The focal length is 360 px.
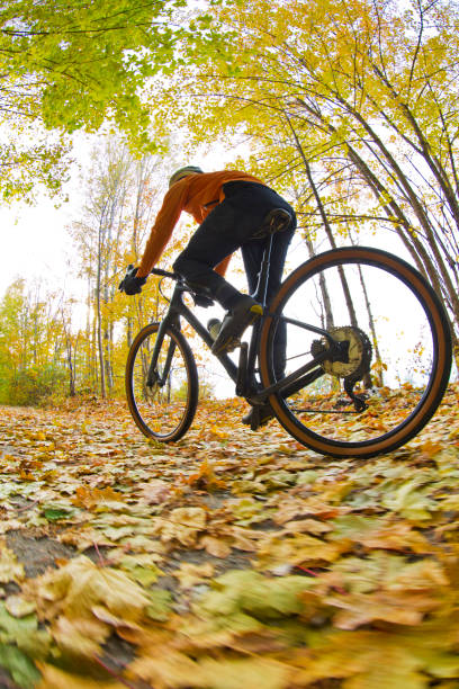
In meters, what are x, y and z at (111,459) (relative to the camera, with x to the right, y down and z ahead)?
(-0.81, 0.79, 2.45)

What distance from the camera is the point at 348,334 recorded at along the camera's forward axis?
1871 millimetres

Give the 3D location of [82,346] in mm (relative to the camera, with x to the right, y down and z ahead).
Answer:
(-10915, 125, 26516)

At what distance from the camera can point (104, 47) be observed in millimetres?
4719

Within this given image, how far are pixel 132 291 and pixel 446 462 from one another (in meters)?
2.37

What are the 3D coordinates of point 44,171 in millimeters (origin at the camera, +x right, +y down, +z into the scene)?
(-4617, -4309, 8898)

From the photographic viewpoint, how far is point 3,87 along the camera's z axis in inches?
270

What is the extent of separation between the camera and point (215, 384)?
24203 millimetres

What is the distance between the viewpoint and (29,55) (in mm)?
4578

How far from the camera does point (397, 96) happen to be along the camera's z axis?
7070mm

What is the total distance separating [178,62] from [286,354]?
16.3ft

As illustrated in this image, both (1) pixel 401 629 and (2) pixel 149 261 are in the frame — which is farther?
(2) pixel 149 261

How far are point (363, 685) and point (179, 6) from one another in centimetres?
631

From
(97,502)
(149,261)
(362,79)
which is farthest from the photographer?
(362,79)

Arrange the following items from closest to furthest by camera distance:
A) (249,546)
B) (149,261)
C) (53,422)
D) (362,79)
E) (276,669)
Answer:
1. (276,669)
2. (249,546)
3. (149,261)
4. (53,422)
5. (362,79)

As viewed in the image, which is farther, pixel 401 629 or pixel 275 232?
pixel 275 232

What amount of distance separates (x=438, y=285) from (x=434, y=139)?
360cm

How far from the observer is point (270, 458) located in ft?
6.62

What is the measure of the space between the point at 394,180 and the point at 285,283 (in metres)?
8.25

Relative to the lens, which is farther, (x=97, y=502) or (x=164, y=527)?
(x=97, y=502)

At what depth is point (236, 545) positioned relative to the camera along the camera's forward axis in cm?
106

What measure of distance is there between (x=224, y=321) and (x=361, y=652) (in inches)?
70.0

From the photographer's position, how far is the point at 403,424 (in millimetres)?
1686
